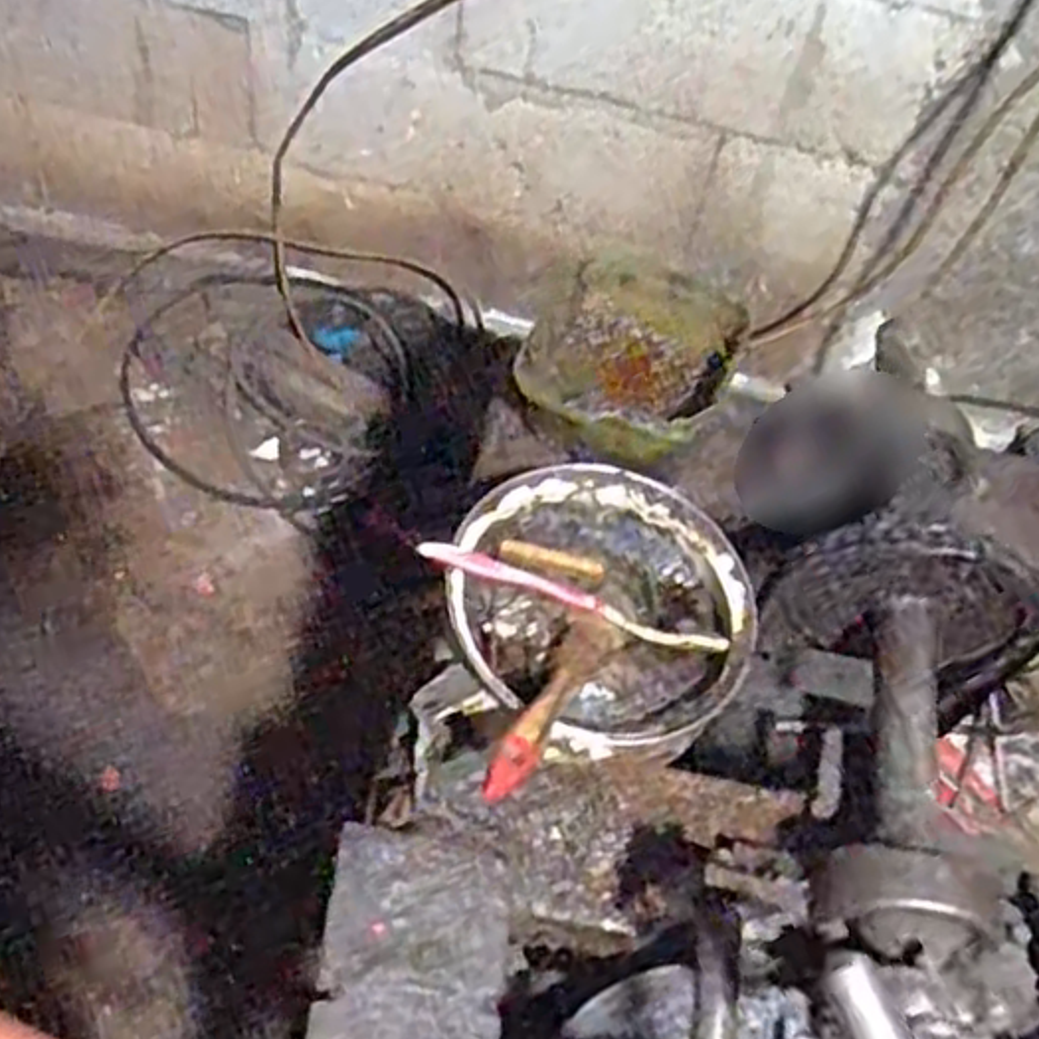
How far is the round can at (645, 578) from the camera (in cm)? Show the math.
Edge pixels: (446, 614), (757, 614)
Real size parallel to the image plane: about 18.3 cm
Size in pixels = 757 - 446 = 311 px
Focal length: about 1150 px
Depth = focal length * real size / size in pixels = 1150 * 18.3 / 311 = 67.7 cm
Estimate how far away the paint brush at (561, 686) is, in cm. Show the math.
Edge pixels: (605, 623), (483, 798)
Real size parallel to the image plane: about 11.1 cm
Size in pixels = sqrt((605 - 483)^2 + (798 - 623)^2) = 213 px
Depth = focal length * real size / size in pixels = 1150 * 11.1 / 213 = 59.9 cm
